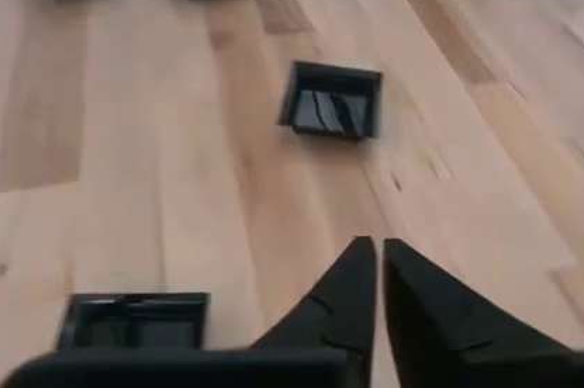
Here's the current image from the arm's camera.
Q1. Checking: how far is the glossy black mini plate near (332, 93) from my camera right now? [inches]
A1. 12.4 in

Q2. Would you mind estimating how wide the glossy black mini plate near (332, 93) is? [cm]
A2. 6.2 cm

